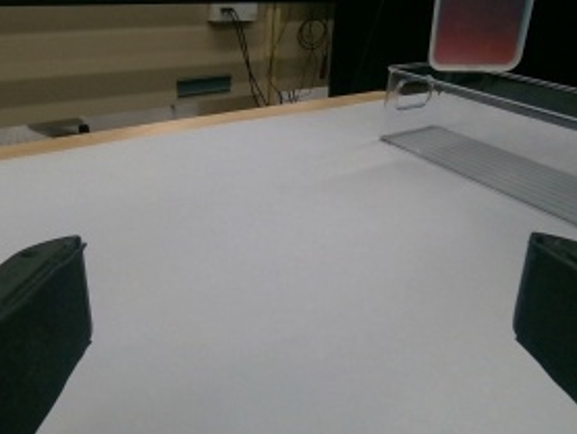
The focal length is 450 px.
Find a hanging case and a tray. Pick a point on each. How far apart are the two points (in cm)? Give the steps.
Hanging case: at (484, 21), depth ≈ 36.6 cm
Tray: at (542, 173), depth ≈ 37.3 cm
Offset across the image ≈ 13.4 cm
Depth offset = 37.3 − 36.6 = 0.7 cm
Straight-line distance = √(offset across the image² + depth offset²) = √(13.4² + 0.7²) = 13.4 cm
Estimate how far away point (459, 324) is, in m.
0.231
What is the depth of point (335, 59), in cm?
158.4
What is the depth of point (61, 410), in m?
0.178
